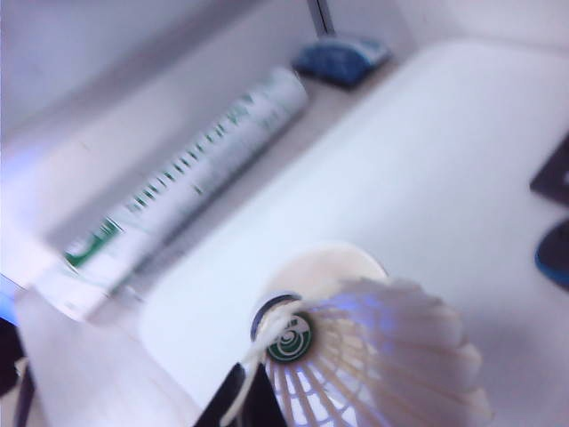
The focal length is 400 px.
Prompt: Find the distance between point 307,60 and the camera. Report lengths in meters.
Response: about 0.615 metres

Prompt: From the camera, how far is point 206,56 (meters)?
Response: about 0.550 metres

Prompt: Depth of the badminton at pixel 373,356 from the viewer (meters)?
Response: about 0.139 metres

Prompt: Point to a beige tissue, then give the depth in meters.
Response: not in this picture

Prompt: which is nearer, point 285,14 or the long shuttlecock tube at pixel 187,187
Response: the long shuttlecock tube at pixel 187,187

